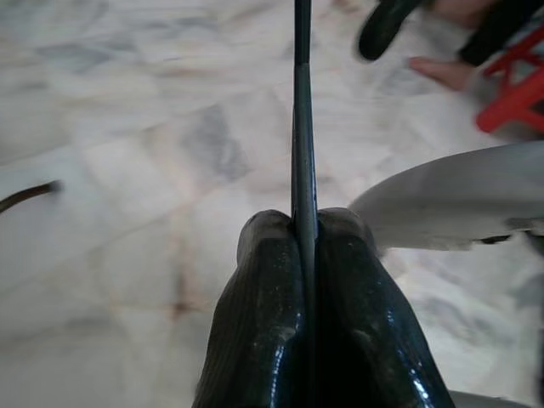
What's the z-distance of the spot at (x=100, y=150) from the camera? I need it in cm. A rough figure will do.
89

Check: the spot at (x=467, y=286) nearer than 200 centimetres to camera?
Yes.

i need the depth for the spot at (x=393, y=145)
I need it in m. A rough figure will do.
1.11

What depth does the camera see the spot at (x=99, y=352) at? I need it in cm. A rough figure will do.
77

